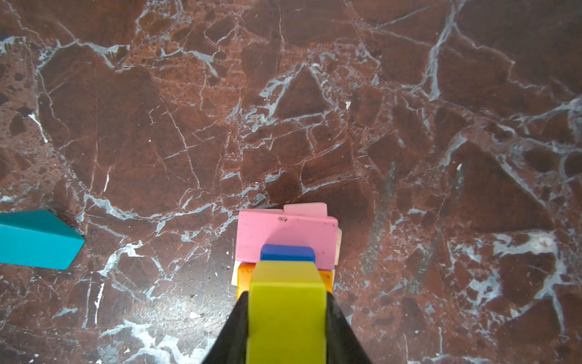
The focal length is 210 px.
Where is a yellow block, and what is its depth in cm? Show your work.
Pixel: (288, 296)
Edges: (248, 312), (325, 313)
Apparent size = √((325 − 248)² + (313 − 312)²) = 77 px
Real size ≈ 2.9 cm
Depth = focal length × real size ÷ apparent size = 210 × 2.9 ÷ 77 = 7.9 cm
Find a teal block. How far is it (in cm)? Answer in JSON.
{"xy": [49, 237], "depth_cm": 15.6}
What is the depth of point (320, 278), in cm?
8.5
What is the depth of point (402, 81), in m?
0.17
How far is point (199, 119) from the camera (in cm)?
17.1
